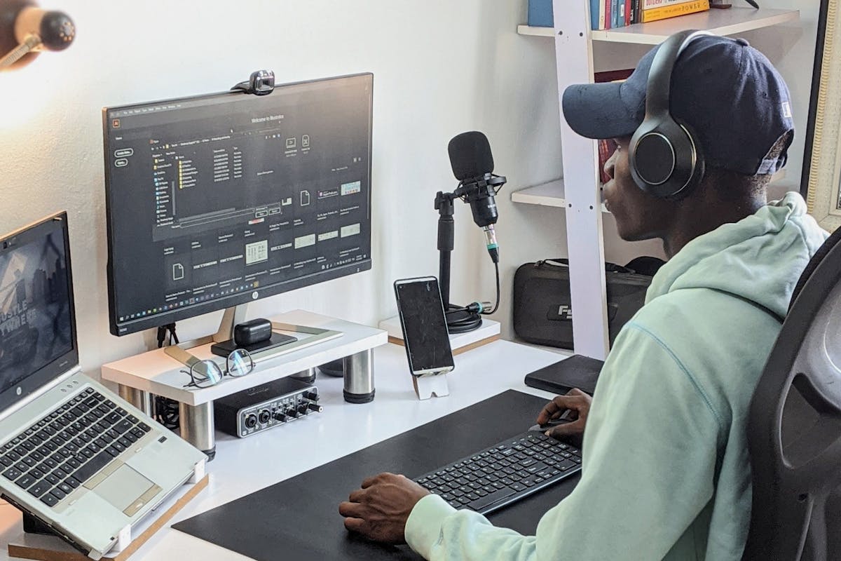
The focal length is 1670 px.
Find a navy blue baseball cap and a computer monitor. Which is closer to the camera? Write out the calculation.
Navy blue baseball cap: at (699, 102), depth ≈ 193.5 cm
Computer monitor: at (234, 198), depth ≈ 251.2 cm
Comparison: 193.5 < 251.2
Closer to the camera: navy blue baseball cap
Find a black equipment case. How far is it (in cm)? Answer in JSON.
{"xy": [556, 300], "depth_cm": 334.7}
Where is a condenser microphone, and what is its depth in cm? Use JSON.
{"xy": [478, 182], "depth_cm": 286.7}
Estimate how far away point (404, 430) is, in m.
2.537
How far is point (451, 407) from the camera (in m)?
2.638
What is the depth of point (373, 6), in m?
2.923
